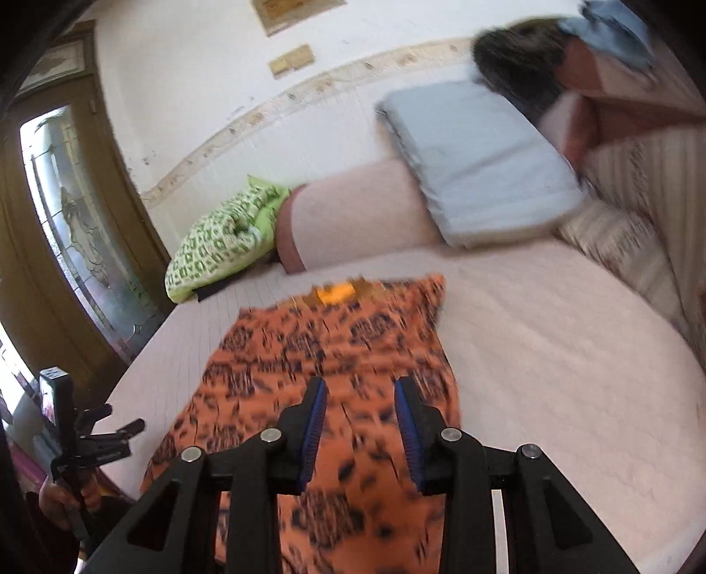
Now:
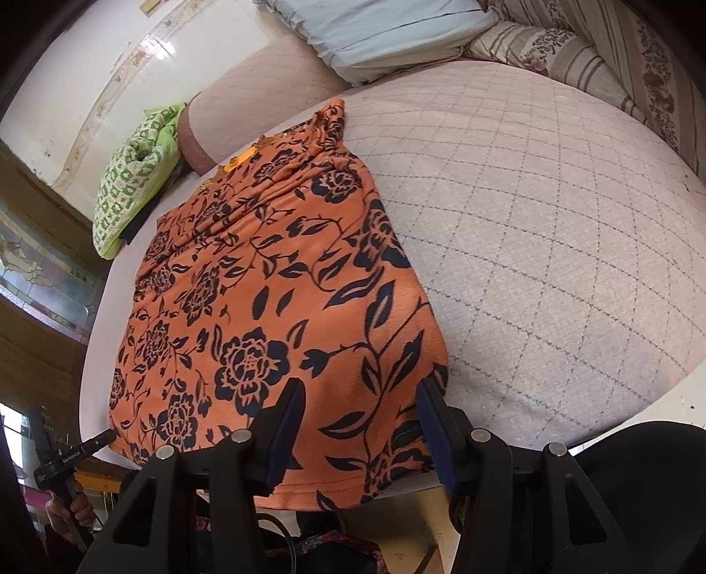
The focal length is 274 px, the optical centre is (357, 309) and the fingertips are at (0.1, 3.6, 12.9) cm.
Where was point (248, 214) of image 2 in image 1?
[342, 375]
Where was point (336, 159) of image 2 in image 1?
[431, 359]
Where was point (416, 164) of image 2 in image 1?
[496, 393]
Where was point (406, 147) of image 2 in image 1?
[490, 366]
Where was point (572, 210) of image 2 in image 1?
[589, 464]
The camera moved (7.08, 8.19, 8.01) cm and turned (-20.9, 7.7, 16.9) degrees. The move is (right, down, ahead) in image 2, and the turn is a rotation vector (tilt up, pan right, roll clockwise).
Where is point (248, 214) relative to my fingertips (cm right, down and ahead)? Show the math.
In image 1: (342, 375)
Lens distortion: too large to triangulate
Estimated depth ≈ 29.9 cm
Right of the camera ≈ -13.2 cm
Down from the camera ≈ -11.5 cm
Offset = (right, down, depth) - fingertips = (-13.2, -11.5, 29.9) - (0.1, 3.6, 12.9) = (-13.3, -15.1, 17.0) cm
Between the fingers? no
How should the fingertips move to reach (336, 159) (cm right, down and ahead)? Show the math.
In image 1: (431, 359)
Lens distortion: too large to triangulate
Estimated depth ≈ 27.4 cm
Right of the camera ≈ -2.4 cm
Down from the camera ≈ -16.9 cm
Offset = (right, down, depth) - fingertips = (-2.4, -16.9, 27.4) - (0.1, 3.6, 12.9) = (-2.5, -20.5, 14.5) cm
Between the fingers? no
